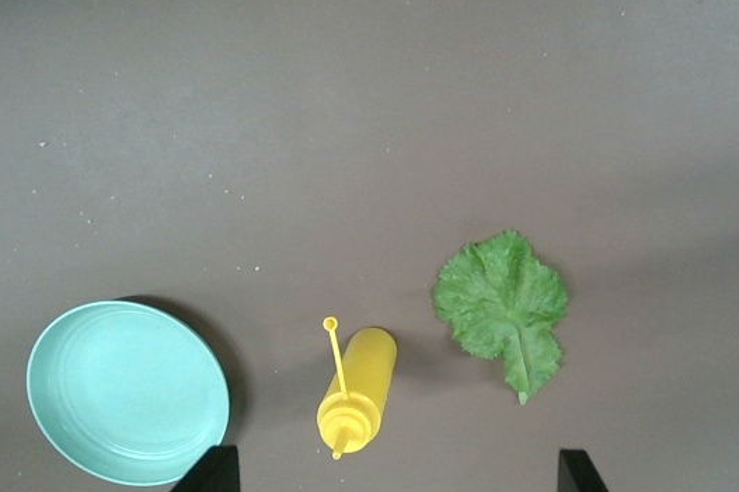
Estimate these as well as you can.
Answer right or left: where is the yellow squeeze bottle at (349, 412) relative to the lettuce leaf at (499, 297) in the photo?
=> left
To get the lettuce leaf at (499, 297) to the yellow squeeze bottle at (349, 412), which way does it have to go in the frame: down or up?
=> down
